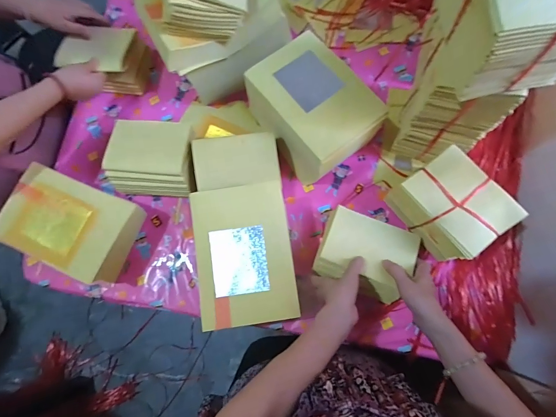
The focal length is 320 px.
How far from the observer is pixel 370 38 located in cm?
74.8

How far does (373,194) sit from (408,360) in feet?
1.128

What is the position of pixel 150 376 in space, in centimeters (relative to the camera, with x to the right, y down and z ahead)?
(-53.0, 69.9, 131.8)

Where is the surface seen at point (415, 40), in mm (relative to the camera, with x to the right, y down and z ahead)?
(327, -399, 751)

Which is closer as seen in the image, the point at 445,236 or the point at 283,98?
the point at 445,236

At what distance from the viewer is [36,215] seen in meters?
0.582

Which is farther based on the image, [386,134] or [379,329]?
[386,134]

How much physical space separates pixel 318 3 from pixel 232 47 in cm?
32.3

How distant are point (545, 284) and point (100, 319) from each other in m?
1.531

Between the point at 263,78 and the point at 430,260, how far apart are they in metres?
0.477

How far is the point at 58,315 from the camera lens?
4.446 feet

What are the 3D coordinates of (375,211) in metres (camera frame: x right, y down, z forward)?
(0.204, 0.007, 0.660)

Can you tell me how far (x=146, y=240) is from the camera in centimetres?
67.4

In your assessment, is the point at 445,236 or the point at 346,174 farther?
the point at 346,174

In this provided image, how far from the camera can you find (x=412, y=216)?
57.6 centimetres

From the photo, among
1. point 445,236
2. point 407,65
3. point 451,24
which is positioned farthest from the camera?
point 407,65

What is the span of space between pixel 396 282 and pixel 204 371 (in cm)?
107.2

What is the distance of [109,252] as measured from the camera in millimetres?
574

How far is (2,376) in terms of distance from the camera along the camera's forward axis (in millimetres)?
1308

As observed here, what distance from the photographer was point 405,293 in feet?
1.639

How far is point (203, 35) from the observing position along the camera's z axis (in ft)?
1.811

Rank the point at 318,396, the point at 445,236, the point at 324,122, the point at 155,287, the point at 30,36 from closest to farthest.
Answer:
1. the point at 318,396
2. the point at 445,236
3. the point at 324,122
4. the point at 155,287
5. the point at 30,36

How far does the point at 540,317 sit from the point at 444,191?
0.885ft
